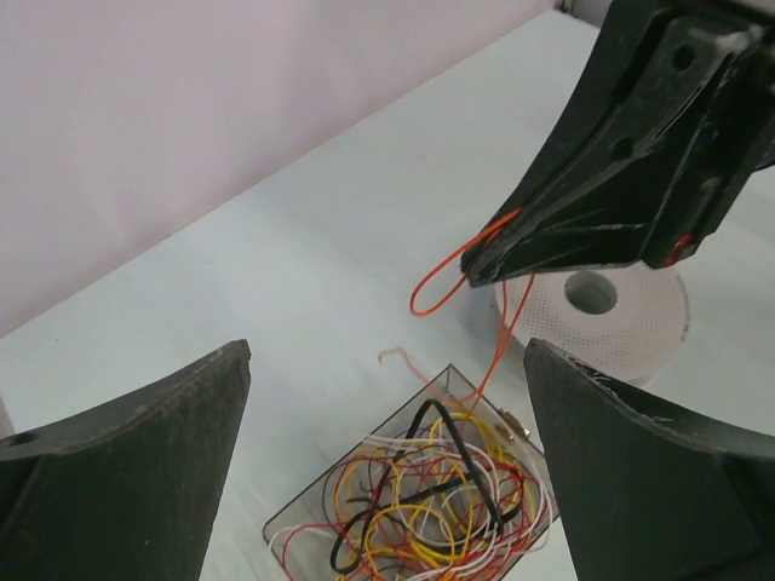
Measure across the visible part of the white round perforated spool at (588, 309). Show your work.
True size ~ 15.3 cm
Endpoints: (531, 295), (686, 334)
Apparent size = sqrt((686 - 531)**2 + (334 - 295)**2) = 160 px
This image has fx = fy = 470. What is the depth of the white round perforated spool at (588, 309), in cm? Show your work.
Distance from the camera = focal length * true size / apparent size = 470 * 15.3 / 160 = 44.9 cm
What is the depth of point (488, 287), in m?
0.58
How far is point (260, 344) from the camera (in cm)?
56.1
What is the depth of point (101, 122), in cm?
51.9
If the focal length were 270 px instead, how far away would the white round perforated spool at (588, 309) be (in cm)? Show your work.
Distance from the camera = focal length * true size / apparent size = 270 * 15.3 / 160 = 25.8 cm
